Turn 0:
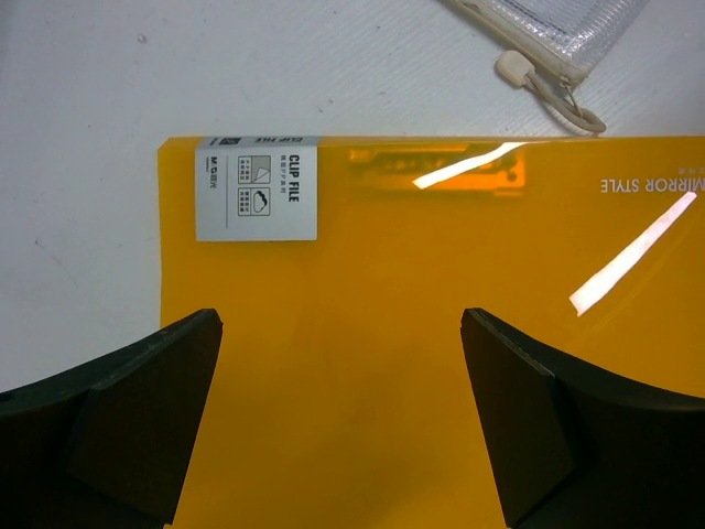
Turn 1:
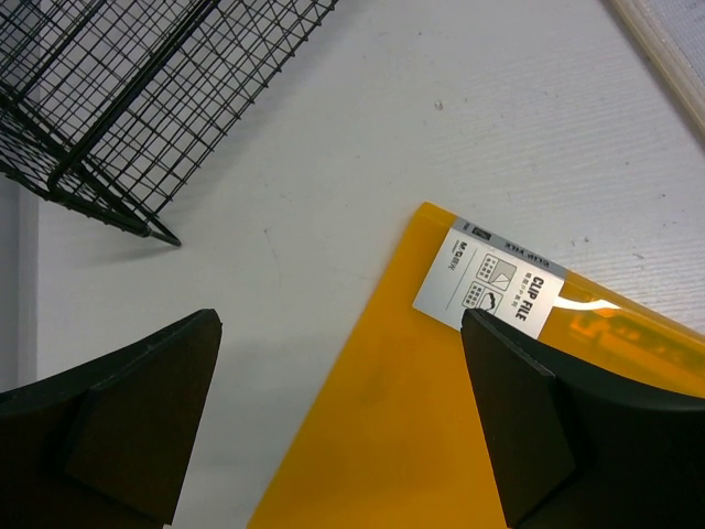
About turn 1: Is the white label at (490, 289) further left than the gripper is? nope
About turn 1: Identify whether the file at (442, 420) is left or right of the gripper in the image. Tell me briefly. Easy: right.
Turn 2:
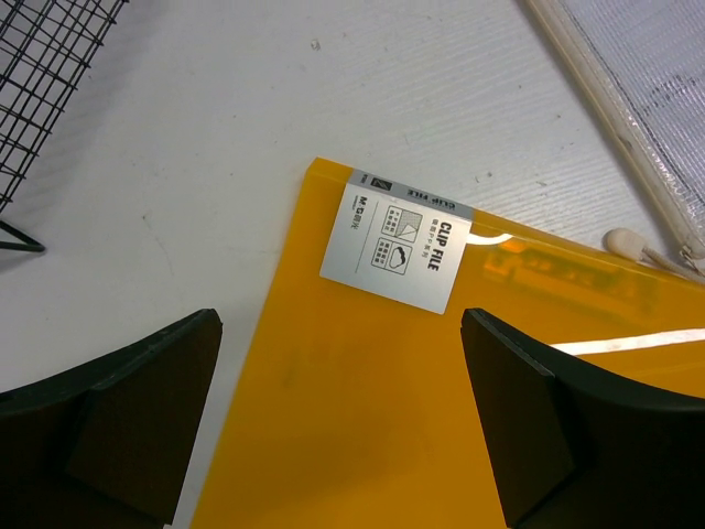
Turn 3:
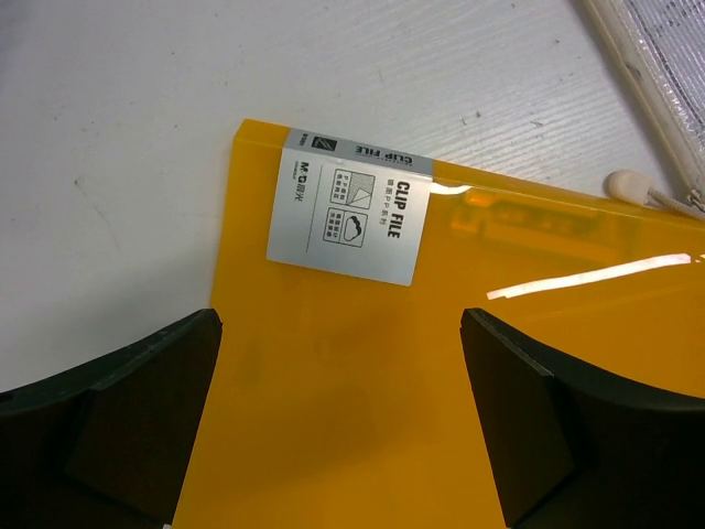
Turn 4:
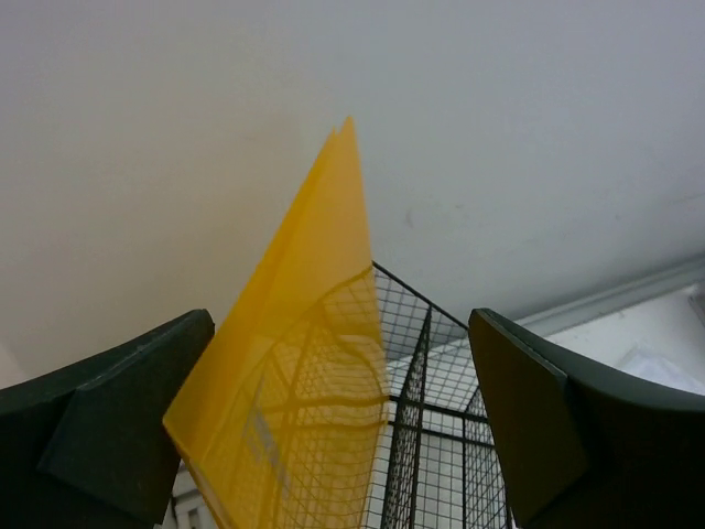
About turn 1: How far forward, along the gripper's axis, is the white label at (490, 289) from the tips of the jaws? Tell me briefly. Roughly 0.064 meters ahead of the tips.
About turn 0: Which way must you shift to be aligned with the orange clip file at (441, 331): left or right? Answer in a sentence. I'd say right.
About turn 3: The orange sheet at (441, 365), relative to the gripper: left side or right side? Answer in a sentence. Pretty sure it's right.
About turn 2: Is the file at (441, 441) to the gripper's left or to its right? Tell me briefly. Right, I think.
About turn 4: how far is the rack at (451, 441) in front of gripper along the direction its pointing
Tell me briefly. Around 0.077 meters to go.
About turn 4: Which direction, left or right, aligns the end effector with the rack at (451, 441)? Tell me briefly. right
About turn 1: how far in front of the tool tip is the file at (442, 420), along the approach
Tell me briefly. 0.008 meters or so.
